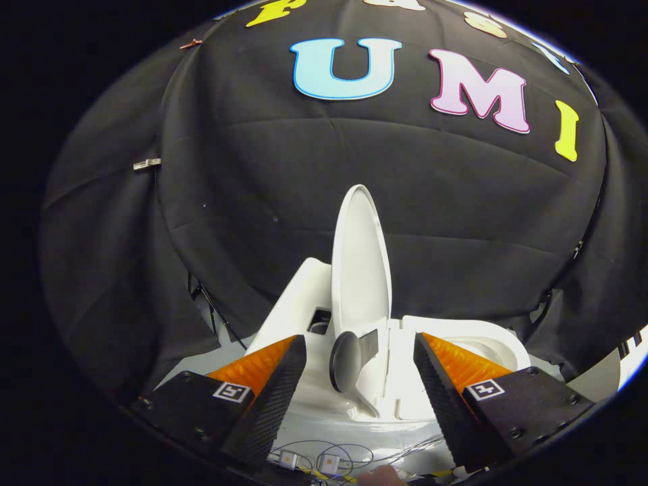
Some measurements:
- measured depth of the bowl @ (492, 343): 454 mm.
- more distant of the surface at (316, 157) / the surface at (199, 223): The surface at (199, 223).
- measured depth of the surface at (304, 154): 648 mm.
- camera-to-surface at (466, 127) distance: 491 mm.
- the surface at (368, 165) compared to the surface at (308, 312), nearer: The surface at (308, 312).
